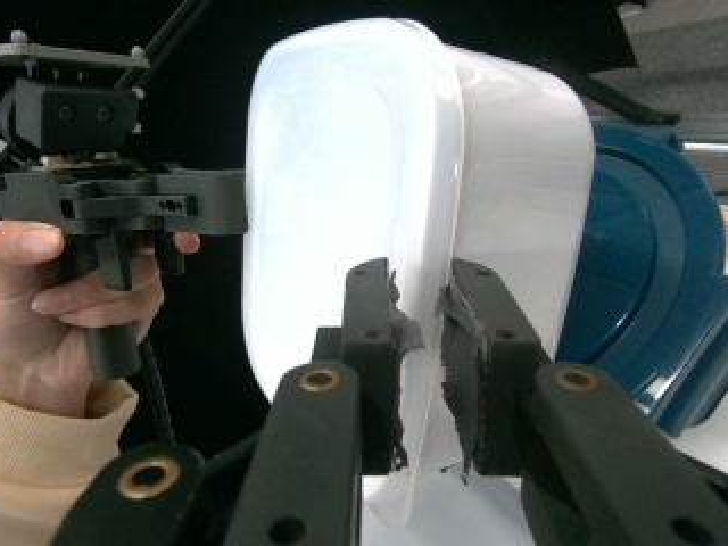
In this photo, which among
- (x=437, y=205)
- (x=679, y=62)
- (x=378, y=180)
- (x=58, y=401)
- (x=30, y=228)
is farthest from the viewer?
(x=679, y=62)

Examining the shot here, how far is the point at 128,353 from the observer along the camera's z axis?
0.266 meters

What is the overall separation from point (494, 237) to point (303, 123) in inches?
3.04

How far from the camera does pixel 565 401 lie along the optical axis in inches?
2.55

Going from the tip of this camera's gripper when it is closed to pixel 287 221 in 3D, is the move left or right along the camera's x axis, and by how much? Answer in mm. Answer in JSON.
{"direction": "left", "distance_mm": 39}

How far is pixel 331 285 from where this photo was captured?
16.6cm

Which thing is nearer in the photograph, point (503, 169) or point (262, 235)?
point (503, 169)

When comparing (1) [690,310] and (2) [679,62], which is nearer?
(1) [690,310]

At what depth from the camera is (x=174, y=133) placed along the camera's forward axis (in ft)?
3.613

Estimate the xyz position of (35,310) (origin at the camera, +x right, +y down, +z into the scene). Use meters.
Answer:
(-0.163, 0.019, 0.248)

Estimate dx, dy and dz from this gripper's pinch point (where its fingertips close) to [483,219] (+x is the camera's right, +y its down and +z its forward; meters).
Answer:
(0.017, -0.019, 0.008)

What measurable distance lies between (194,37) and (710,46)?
1456 millimetres

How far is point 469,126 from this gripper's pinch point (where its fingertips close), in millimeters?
40

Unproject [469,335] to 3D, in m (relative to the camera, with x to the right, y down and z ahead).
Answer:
(0.018, 0.011, 0.084)

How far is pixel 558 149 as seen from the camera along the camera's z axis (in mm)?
137

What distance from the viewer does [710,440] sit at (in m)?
0.190

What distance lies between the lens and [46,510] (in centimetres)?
27.7

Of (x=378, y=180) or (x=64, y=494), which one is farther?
(x=64, y=494)

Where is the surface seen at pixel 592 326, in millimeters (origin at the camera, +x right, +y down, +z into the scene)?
(79, 18, 169)

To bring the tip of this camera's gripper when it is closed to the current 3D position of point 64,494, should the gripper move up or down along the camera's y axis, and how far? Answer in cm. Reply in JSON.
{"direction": "down", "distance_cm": 11.9}

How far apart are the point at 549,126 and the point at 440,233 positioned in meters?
0.057

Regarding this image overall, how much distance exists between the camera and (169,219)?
204 millimetres

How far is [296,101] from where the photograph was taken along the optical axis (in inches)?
6.53

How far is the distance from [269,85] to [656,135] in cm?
15.1

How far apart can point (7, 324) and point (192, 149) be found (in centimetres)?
96.2

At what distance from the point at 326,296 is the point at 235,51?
3.642 ft

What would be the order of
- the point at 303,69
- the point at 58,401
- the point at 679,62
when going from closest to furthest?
the point at 303,69 → the point at 58,401 → the point at 679,62
